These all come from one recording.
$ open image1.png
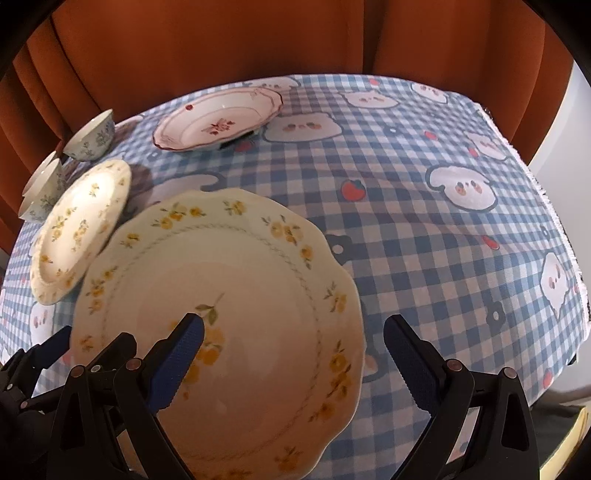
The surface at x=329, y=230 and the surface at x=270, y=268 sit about 0.060 meters from each other.
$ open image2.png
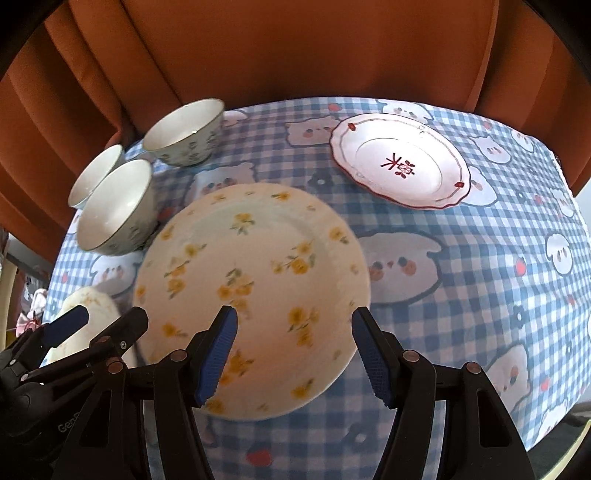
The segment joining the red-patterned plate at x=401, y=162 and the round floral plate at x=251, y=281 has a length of 0.224 meters.
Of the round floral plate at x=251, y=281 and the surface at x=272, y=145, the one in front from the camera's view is the round floral plate at x=251, y=281.
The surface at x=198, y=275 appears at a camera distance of 0.200 meters.
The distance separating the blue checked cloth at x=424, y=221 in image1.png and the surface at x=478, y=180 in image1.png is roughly 0.140 meters.
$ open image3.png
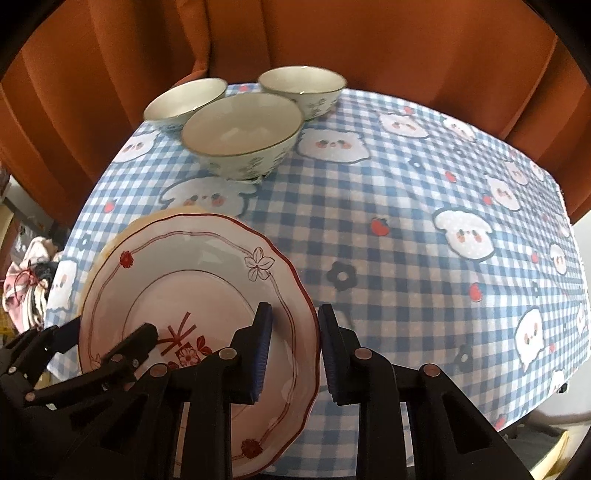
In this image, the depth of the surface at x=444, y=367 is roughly 0.164 meters.
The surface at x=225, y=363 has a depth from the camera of 0.071 meters.
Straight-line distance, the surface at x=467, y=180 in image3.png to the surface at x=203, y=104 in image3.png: 0.433 meters.
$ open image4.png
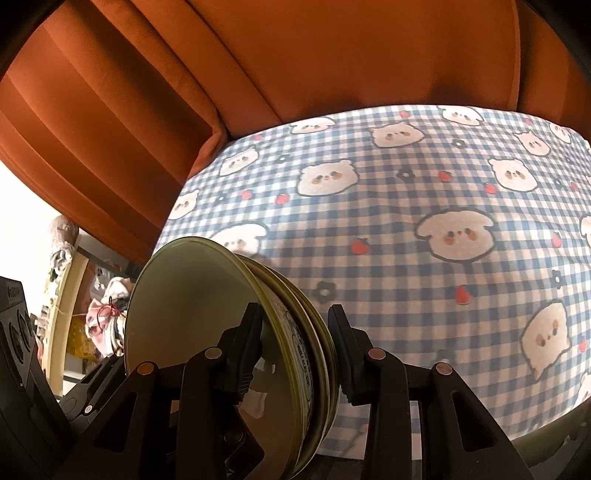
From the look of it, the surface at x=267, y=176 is 0.403 meters from the camera.
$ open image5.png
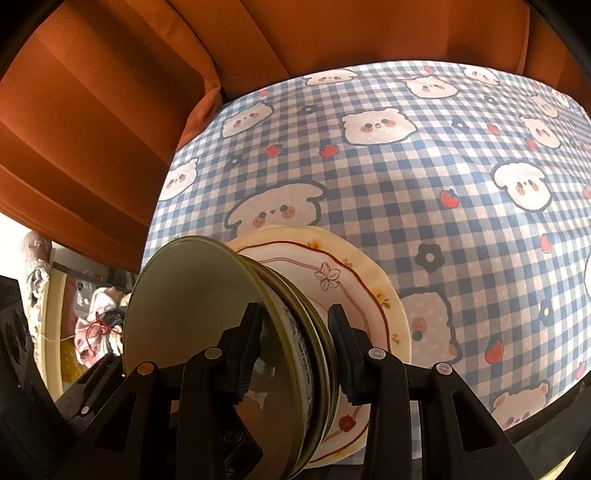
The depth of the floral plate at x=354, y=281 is 0.147 meters.
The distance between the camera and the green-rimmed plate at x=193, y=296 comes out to 0.126 meters.
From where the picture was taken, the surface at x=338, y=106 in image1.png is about 0.292 meters away.
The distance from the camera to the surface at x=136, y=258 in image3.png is 0.138 meters.
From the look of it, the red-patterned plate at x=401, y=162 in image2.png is 0.245 meters from the camera.
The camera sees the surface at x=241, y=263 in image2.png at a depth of 0.204 meters.
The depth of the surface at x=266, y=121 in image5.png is 0.325 meters.
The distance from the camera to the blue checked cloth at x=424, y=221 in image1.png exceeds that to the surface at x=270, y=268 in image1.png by 0.031 meters.
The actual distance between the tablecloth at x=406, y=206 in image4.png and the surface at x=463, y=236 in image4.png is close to 0.087 meters.
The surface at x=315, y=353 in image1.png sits 0.121 meters from the camera.
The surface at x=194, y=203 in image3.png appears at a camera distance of 0.236 meters.
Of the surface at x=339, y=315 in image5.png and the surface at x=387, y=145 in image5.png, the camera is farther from the surface at x=387, y=145 in image5.png.
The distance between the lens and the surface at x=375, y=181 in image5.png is 0.226 meters.
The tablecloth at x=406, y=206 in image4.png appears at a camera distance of 0.274 meters.
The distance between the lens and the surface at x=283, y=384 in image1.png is 0.118 meters.
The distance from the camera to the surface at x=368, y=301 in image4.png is 0.239 meters.
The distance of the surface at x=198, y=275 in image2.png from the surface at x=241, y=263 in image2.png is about 0.044 meters.
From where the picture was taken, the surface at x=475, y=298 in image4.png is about 0.190 meters away.
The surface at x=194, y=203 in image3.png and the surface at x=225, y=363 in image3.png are 0.210 meters apart.
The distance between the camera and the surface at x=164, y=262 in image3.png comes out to 0.143 meters.
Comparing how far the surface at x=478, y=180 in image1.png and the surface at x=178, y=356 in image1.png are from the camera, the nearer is the surface at x=178, y=356 in image1.png.
